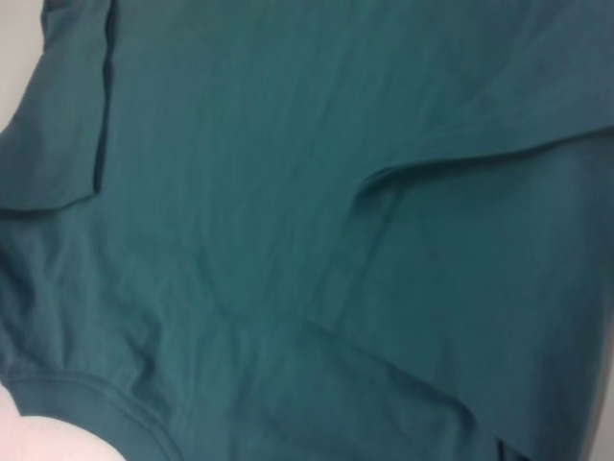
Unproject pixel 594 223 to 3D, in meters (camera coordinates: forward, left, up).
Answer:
(0.200, -0.096, 0.003)

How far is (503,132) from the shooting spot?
0.743 feet

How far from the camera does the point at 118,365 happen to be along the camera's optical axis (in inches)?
13.04

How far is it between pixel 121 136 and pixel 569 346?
0.32m

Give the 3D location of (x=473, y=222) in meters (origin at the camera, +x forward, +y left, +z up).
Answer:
(0.225, -0.062, 0.004)

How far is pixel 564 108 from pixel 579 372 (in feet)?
0.31

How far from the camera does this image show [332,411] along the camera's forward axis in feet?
0.78

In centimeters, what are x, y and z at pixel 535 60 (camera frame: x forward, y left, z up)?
(22.8, -8.7, 6.7)

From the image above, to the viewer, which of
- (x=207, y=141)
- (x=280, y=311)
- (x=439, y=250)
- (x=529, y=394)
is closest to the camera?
(x=529, y=394)

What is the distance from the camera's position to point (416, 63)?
0.876 ft

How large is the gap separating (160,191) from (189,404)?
5.24 inches

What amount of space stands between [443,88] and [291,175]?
8.6cm

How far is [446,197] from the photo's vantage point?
236 mm

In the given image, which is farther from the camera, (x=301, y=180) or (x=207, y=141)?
(x=207, y=141)

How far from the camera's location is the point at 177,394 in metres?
0.30

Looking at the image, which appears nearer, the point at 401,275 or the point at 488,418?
the point at 488,418

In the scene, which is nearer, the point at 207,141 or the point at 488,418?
the point at 488,418

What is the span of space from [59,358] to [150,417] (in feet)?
0.32

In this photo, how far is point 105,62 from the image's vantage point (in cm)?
44.6

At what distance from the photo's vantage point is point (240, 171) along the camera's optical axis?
0.32 m

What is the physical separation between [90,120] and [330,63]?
0.21m

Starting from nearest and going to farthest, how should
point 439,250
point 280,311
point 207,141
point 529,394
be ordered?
point 529,394, point 439,250, point 280,311, point 207,141

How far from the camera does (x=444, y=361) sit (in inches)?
8.50
